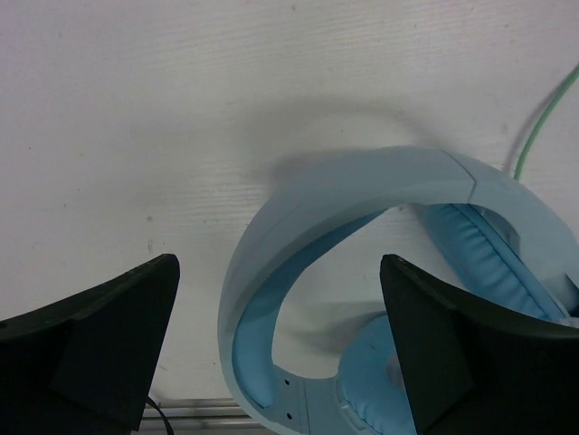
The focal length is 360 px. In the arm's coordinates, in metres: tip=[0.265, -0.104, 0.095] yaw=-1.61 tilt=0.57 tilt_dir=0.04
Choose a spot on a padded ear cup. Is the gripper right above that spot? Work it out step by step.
Padded ear cup: at (378, 402)
Spot straight below the gripper: (278, 261)
Error right in the image ≈ 0.054 m
Error up in the image ≈ -0.102 m
Image right, in the arm's axes = (cos(yaw), sin(yaw)) = (cos(-1.61), sin(-1.61)) = (-0.039, -0.999)
Image up, in the arm's axes = (-sin(yaw), cos(yaw)) = (0.999, -0.039)
Move = error right * image right + error up * image up = 0.054 * (-0.039, -0.999) + (-0.102) * (0.999, -0.039) = (-0.104, -0.050) m
Goal = tip + move = (0.265, -0.104) + (-0.104, -0.050) = (0.161, -0.154) m
Distance to move = sqrt((-0.104)^2 + (-0.050)^2) = 0.115 m
Lined up (within 0.02 m)? 0.115 >= 0.02, so no
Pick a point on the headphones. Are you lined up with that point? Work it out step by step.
Headphones: at (511, 251)
Spot straight below the gripper: (278, 261)
Error right in the image ≈ 0.103 m
Error up in the image ≈ 0.000 m
Image right, in the arm's axes = (cos(yaw), sin(yaw)) = (cos(-1.61), sin(-1.61)) = (-0.039, -0.999)
Image up, in the arm's axes = (-sin(yaw), cos(yaw)) = (0.999, -0.039)
Move = error right * image right + error up * image up = 0.103 * (-0.039, -0.999) + 0.000 * (0.999, -0.039) = (-0.004, -0.103) m
Goal = tip + move = (0.265, -0.104) + (-0.004, -0.103) = (0.261, -0.207) m
Distance to move = sqrt((-0.004)^2 + (-0.103)^2) = 0.103 m
Lined up (within 0.02 m)? 0.103 >= 0.02, so no
